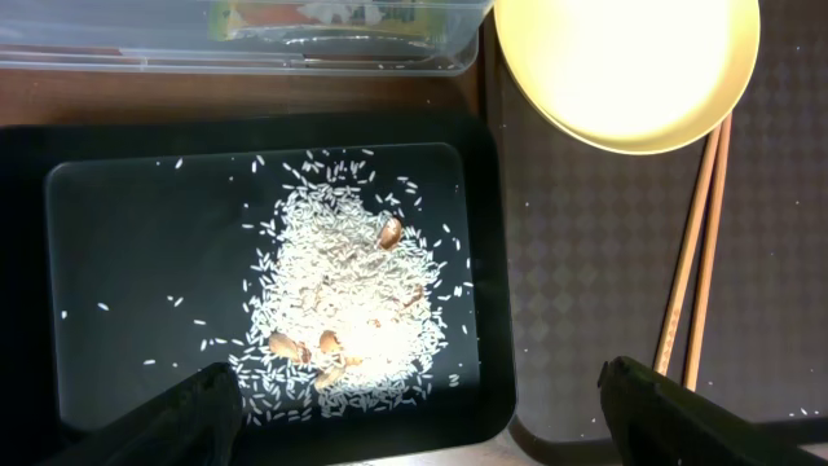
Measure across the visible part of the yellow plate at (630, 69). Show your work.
Real size: about 15.7 cm
Edge pixels: (514, 77), (749, 77)
Size in the image = 749 - 514 = 235 px
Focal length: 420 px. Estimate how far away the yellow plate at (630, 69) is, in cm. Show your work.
Distance from the camera = focal length * real size / size in the image = 420 * 15.7 / 235 = 28.1 cm
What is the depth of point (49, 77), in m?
0.242
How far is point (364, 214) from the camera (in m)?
0.261
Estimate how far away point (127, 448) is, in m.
0.060
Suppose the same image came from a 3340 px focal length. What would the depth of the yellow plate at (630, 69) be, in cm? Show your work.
Distance from the camera = focal length * real size / size in the image = 3340 * 15.7 / 235 = 223.1 cm
